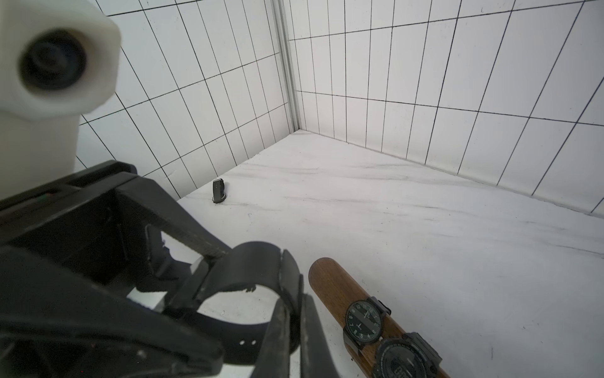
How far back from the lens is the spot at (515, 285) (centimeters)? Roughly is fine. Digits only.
32
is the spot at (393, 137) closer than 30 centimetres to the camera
no
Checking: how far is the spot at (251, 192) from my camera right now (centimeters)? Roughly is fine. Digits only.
62
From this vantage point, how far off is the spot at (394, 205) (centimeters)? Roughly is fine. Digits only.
49
